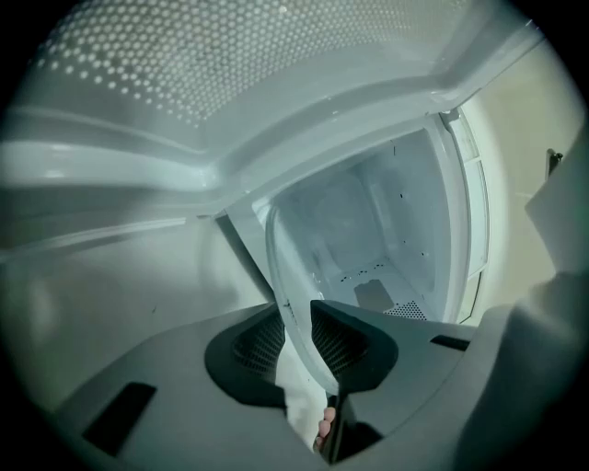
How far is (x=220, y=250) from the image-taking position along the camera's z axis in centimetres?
12.8

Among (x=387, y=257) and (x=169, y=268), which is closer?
(x=169, y=268)

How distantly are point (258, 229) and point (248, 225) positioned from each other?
1.0cm

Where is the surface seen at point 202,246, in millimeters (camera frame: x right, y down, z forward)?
(-83, 11, 111)

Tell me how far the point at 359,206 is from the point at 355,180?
6.7cm

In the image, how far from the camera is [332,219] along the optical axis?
1.183 feet

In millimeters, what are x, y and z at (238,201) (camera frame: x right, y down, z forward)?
(-50, -29, 115)

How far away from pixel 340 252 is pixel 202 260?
350mm

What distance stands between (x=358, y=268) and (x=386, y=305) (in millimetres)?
160

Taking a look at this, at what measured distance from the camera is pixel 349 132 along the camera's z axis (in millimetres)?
83

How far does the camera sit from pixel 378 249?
1.205 ft

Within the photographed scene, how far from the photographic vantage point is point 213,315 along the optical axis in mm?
95

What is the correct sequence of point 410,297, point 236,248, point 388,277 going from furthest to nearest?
1. point 388,277
2. point 410,297
3. point 236,248

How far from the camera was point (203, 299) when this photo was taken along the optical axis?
3.65 inches

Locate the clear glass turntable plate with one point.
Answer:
(279, 268)

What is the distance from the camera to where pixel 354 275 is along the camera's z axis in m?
0.369

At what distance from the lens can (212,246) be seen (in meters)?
0.121

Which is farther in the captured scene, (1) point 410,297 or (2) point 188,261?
(1) point 410,297
